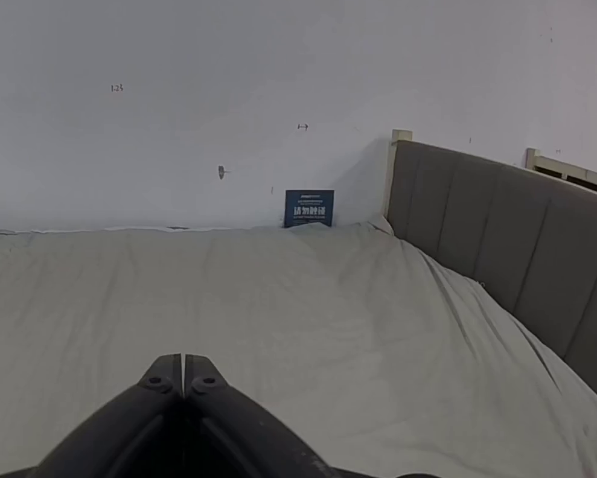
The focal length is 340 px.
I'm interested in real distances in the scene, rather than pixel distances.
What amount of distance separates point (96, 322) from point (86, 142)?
0.70 m

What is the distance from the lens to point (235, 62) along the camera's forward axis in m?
0.99

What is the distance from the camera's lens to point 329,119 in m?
1.14

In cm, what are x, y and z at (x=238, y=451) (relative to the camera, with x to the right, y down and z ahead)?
(-1.0, 4.6, 6.5)

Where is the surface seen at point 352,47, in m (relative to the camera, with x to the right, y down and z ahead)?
(0.226, -0.644, 1.078)

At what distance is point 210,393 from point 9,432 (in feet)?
1.42

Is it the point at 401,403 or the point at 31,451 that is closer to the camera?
the point at 31,451

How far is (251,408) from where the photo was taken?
79 mm

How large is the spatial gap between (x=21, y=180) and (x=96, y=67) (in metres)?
0.49

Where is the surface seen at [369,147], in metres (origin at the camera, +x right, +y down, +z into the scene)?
(0.269, -0.319, 1.218)

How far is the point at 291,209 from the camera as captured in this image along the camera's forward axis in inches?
47.82

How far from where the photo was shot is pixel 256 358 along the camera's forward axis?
1.737 feet

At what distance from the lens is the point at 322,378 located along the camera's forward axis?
50.4 cm

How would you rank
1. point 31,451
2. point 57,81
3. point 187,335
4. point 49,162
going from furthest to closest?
point 49,162 → point 57,81 → point 187,335 → point 31,451

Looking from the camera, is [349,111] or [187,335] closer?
[187,335]

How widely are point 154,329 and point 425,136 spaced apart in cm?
117.4

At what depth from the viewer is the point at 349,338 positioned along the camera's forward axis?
59.7cm

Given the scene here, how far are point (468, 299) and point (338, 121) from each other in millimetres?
733

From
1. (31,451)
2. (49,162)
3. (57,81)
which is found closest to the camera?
(31,451)

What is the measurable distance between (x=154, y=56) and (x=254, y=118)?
38.4cm

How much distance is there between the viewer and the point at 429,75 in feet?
3.91

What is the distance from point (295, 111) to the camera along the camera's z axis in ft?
3.61
